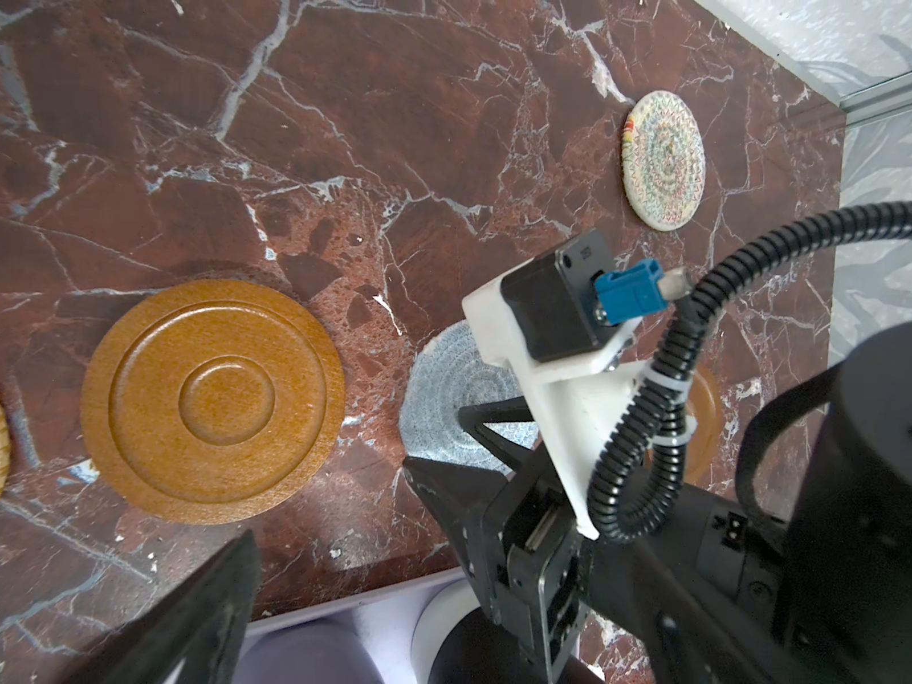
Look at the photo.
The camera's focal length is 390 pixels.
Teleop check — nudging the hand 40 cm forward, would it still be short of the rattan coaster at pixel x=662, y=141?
No

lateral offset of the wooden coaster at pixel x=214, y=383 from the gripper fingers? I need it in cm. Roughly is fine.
My estimate is 11 cm left.

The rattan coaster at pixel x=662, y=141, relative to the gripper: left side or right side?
My answer: right.

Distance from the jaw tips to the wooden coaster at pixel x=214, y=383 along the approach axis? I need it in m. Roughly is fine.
0.10 m ahead.

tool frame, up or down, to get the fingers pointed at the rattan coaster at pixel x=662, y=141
Move up.

